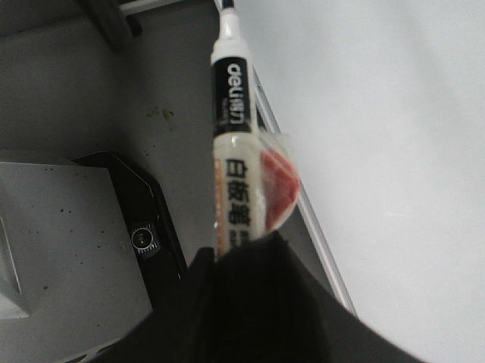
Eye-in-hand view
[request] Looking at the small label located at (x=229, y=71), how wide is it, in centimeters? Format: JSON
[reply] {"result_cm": 1}
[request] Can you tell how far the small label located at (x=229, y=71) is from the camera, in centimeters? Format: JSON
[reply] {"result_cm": 12}
